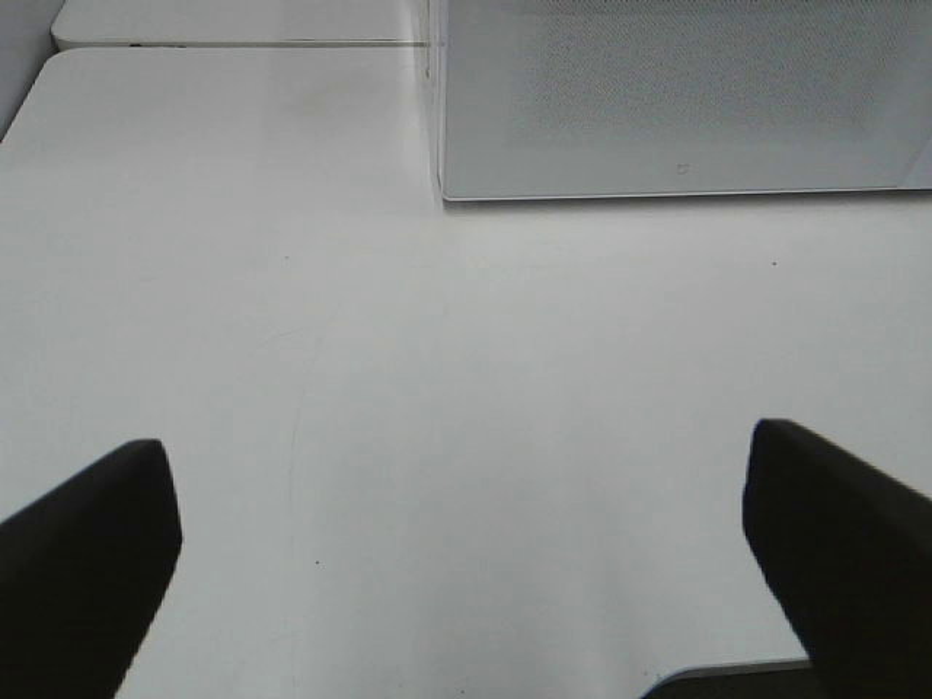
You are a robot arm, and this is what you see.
### What forward distance along the gripper's axis separates the fingertips from the microwave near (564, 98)?
38.8 centimetres.

### Gripper-frame vertical error to the microwave?
Up: 3.9 centimetres.

### For alignment with the microwave, would you move the gripper left or right?
Right.

